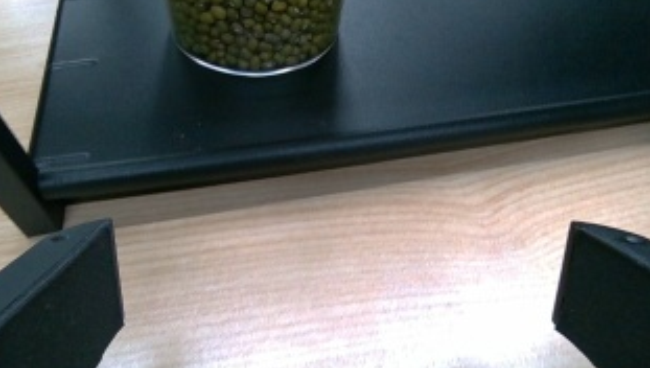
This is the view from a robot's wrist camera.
Tell me: the spot at pixel column 575, row 193 or the spot at pixel column 161, row 174, which is nearer the camera? -> the spot at pixel column 161, row 174
Which lies at a shorter distance from the camera: the spot at pixel column 619, row 53 or the spot at pixel column 17, row 233? -> the spot at pixel column 17, row 233
please estimate depth for the spot at pixel column 55, row 162 -> ~12.9 cm
